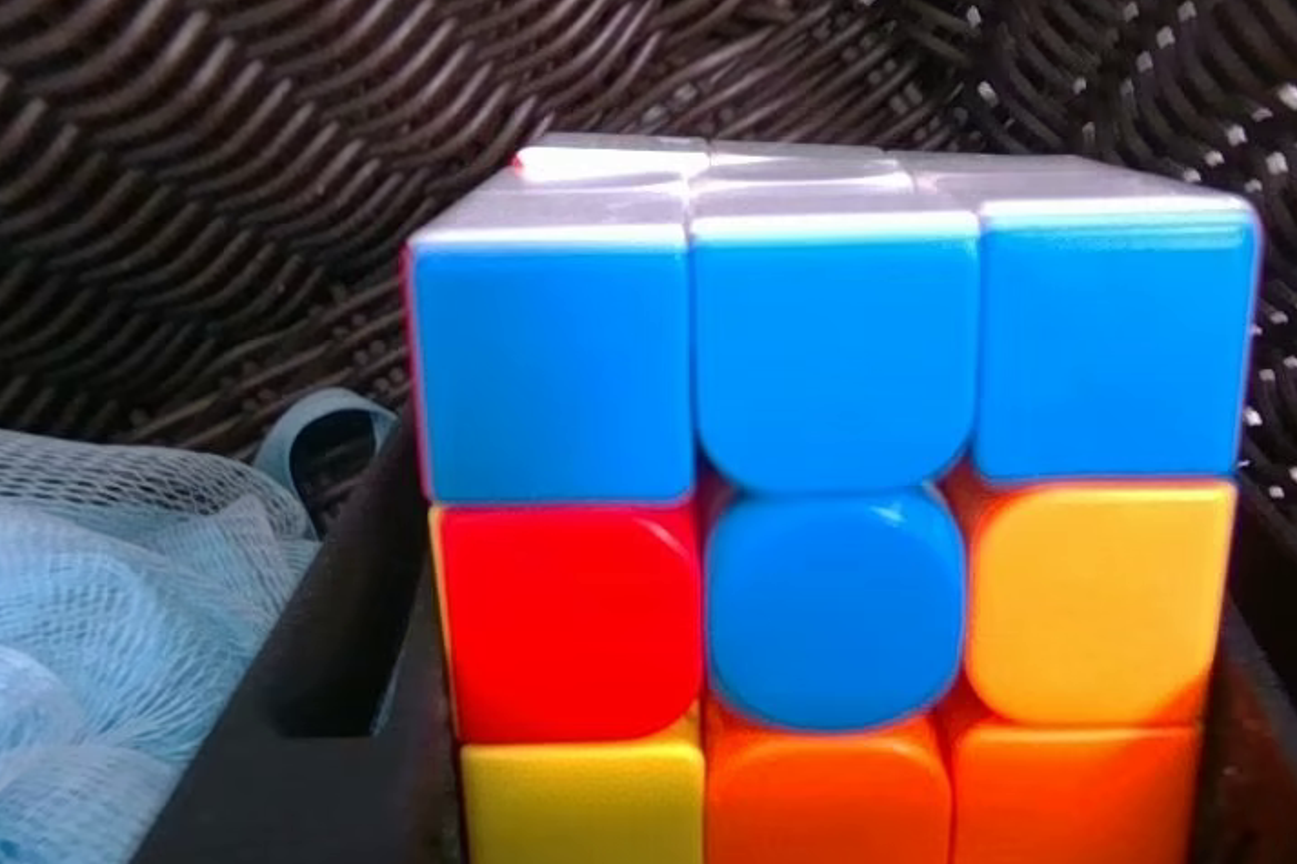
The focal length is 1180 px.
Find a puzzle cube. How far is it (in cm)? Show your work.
Location: (828, 539)
Endpoints: (706, 611), (963, 611)
Span in the image = 963 − 706 = 257 px
Physical span ≈ 1.9 cm
Depth = focal length × physical span / span in the image = 1180 × 1.9 / 257 = 8.7 cm
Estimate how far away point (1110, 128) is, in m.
0.17
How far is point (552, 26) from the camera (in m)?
0.18
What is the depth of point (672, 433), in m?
0.08
